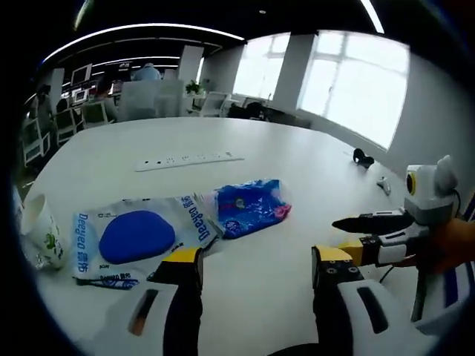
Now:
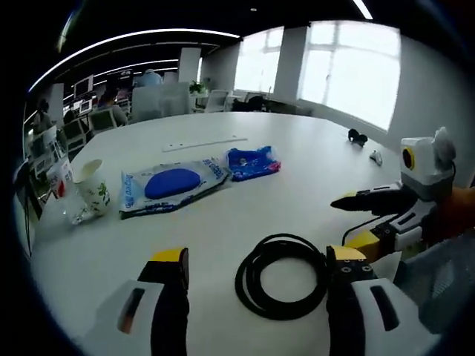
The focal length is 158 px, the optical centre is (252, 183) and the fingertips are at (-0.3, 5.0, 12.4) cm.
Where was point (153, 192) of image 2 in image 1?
[109, 253]
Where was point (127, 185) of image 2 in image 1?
[79, 234]
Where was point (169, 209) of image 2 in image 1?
[132, 286]
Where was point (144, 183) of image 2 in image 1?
[100, 232]
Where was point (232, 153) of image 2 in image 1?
[224, 194]
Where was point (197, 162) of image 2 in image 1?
[173, 201]
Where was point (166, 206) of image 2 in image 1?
[128, 281]
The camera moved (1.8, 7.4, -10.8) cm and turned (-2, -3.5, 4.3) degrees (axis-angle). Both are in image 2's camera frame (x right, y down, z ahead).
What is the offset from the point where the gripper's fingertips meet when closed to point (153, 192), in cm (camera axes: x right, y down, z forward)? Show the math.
Same point in image 1: (109, 253)
Lens distortion: too large to triangulate
Depth ≈ 23.6 cm
Right of the camera ≈ -17.3 cm
Down from the camera ≈ 1.6 cm
Offset = (right, down, depth) − fingertips = (-17.3, 1.6, 23.6) − (-0.3, 5.0, 12.4) = (-17.0, -3.4, 11.2) cm
Would closing now pinch that exact spot? no
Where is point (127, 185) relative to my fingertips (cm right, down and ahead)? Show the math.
Same point in image 1: (79, 234)
Lens distortion: too large to triangulate
Depth ≈ 22.3 cm
Right of the camera ≈ -23.0 cm
Down from the camera ≈ 0.5 cm
Offset = (right, down, depth) − fingertips = (-23.0, 0.5, 22.3) − (-0.3, 5.0, 12.4) = (-22.7, -4.5, 9.9) cm
Would closing now pinch that exact spot? no
